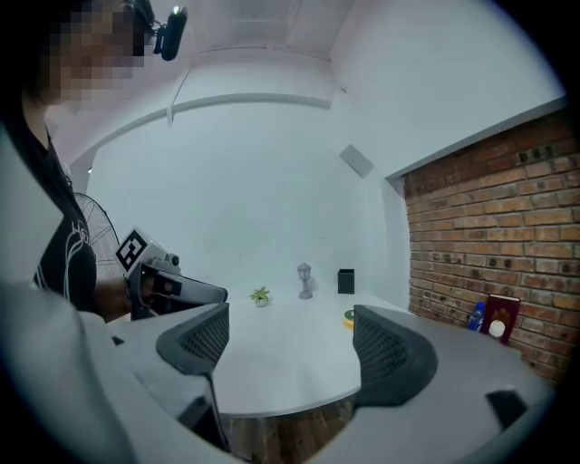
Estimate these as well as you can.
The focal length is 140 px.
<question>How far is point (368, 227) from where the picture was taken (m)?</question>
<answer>0.854 m</answer>
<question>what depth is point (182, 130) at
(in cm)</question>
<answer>65.1 cm</answer>
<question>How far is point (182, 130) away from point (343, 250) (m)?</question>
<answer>1.341 m</answer>
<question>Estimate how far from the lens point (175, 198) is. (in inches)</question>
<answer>25.5 in</answer>
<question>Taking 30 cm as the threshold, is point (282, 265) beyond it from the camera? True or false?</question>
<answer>True</answer>
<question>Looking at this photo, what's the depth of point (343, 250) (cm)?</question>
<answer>81.8 cm</answer>
